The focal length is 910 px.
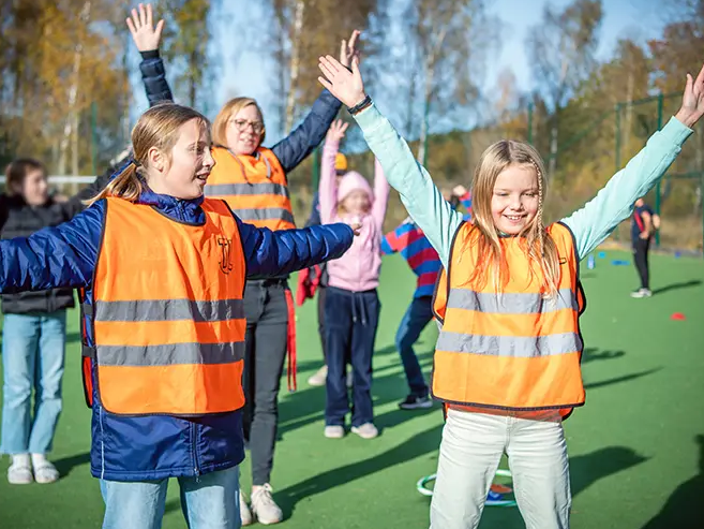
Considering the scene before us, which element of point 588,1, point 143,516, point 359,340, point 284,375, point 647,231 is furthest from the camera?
point 588,1

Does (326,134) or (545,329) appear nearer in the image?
(545,329)

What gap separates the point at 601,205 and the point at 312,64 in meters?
31.9

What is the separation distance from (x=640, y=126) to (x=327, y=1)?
42.0 feet

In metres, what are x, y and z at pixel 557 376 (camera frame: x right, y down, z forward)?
(0.72, 0.39, 3.22)

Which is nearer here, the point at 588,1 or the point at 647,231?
the point at 647,231

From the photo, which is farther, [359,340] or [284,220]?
[359,340]

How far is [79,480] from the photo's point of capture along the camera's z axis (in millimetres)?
5594

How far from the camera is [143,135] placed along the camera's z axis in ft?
10.2

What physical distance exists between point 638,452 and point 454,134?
961 inches

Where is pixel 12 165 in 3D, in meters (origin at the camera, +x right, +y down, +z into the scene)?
(-2.16, -0.63, 5.79)

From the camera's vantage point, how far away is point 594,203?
3.41 meters

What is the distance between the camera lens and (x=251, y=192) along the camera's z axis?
15.8 feet

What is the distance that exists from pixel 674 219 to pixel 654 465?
22427mm

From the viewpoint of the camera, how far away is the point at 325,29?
115ft

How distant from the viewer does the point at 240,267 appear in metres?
3.13

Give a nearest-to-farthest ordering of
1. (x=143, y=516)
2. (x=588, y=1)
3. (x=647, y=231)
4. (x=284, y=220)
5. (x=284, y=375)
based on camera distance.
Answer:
(x=143, y=516), (x=284, y=220), (x=284, y=375), (x=647, y=231), (x=588, y=1)

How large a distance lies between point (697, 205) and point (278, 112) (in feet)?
51.5

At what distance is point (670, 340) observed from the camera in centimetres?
1094

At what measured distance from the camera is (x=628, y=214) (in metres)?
3.45

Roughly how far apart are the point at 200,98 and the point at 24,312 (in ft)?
93.3

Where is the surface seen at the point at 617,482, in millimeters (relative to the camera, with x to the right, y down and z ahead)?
(1588, 1300, 5501)

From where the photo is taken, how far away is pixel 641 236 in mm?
16011
